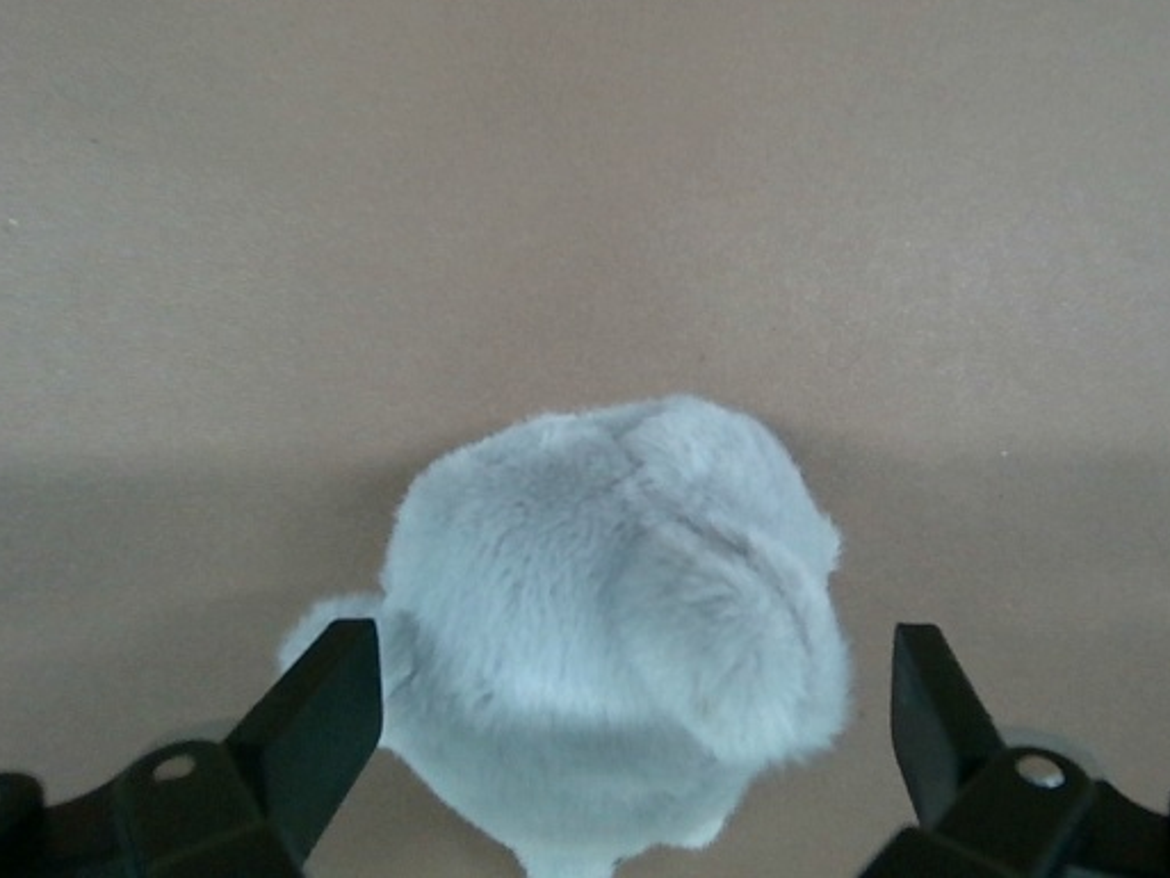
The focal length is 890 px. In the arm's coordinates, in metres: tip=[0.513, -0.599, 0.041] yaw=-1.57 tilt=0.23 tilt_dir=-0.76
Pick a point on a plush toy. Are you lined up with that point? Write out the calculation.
Plush toy: pixel (610, 637)
Where the gripper would land: (635, 674)
Offset right in the picture ≈ -0.006 m
Offset up in the picture ≈ 0.015 m
Picture right, in the arm's axes = (cos(yaw), sin(yaw)) = (cos(-1.57), sin(-1.57)) = (0.001, -1.000)
Picture up, in the arm's axes = (-sin(yaw), cos(yaw)) = (1.000, 0.001)
Move = offset right × picture right + offset up × picture up = -0.006 × (0.001, -1.000) + 0.015 × (1.000, 0.001) = (0.015, 0.006) m
Target = tip + move = (0.513, -0.599) + (0.015, 0.006) = (0.528, -0.593) m
Length of the move = √(0.015² + 0.006²) = 0.016 m
Lined up (within 0.02 m)? 0.016 < 0.02, so yes
